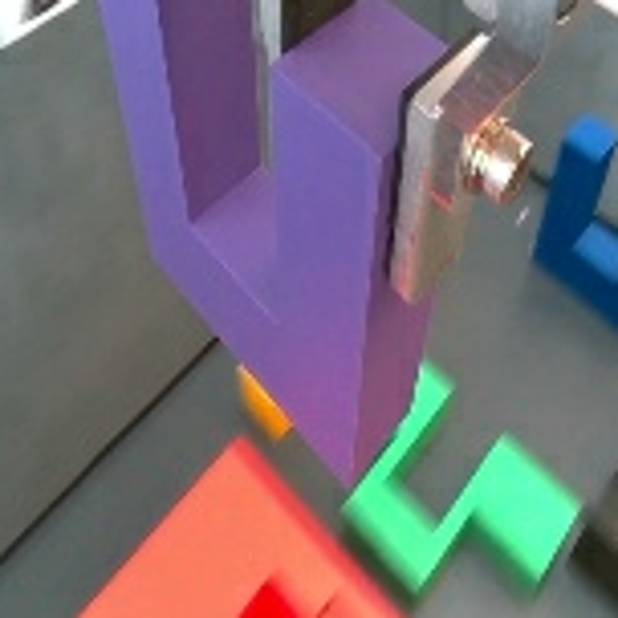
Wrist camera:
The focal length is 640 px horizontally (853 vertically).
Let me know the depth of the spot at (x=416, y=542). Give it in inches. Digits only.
15.3
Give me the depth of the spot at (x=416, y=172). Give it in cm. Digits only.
12.5
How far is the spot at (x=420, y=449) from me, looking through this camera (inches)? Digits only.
17.4
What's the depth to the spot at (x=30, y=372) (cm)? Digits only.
42.7
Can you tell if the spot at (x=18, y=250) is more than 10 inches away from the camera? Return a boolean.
True
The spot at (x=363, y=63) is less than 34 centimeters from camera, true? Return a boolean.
True
